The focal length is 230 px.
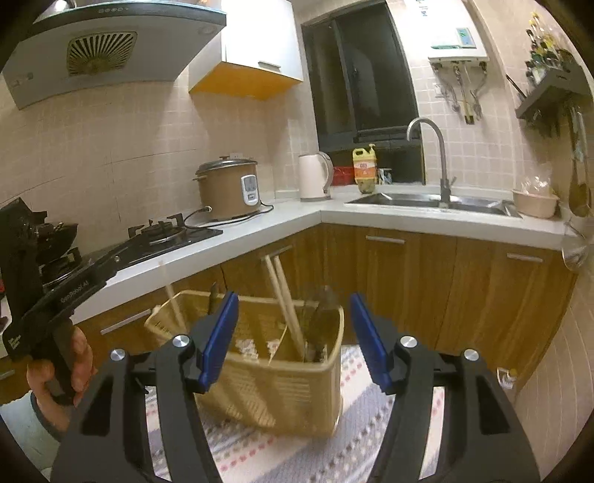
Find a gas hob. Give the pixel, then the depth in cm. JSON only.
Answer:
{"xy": [163, 234], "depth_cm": 67.3}

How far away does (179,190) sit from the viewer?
39.74 inches

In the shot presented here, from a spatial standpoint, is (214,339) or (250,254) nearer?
(214,339)

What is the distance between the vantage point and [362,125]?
1.269 metres

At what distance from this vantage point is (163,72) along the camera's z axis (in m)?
0.717

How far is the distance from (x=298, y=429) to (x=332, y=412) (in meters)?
0.048

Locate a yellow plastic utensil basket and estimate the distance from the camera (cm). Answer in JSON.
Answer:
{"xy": [282, 368], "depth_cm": 13.4}

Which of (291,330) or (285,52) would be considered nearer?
(291,330)

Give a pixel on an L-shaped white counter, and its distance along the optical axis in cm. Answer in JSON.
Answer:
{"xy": [304, 219], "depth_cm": 80.9}

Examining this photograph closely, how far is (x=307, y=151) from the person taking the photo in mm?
1406

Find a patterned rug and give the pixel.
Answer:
[260, 446]

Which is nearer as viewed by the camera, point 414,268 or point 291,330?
point 291,330

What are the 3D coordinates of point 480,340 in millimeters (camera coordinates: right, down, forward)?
(669, 359, 572)

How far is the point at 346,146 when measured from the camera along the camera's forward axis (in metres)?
1.381

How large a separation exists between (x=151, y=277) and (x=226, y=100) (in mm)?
1127

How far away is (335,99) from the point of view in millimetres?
1331

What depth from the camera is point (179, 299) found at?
0.763 feet

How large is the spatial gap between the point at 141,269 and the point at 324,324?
0.454 metres

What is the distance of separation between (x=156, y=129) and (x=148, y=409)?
1.118 m

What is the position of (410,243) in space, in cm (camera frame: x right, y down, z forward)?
(37.3, 0.7, 68.2)

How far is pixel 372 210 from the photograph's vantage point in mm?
778
